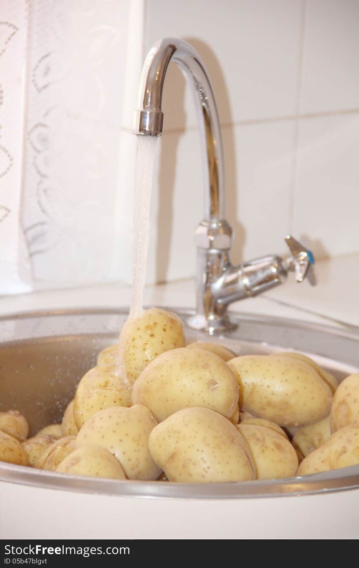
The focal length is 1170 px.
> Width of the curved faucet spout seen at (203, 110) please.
74 mm
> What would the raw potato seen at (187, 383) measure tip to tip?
77 mm
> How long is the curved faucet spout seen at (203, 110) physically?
159 mm
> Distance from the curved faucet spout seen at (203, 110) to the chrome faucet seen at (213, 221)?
106 mm
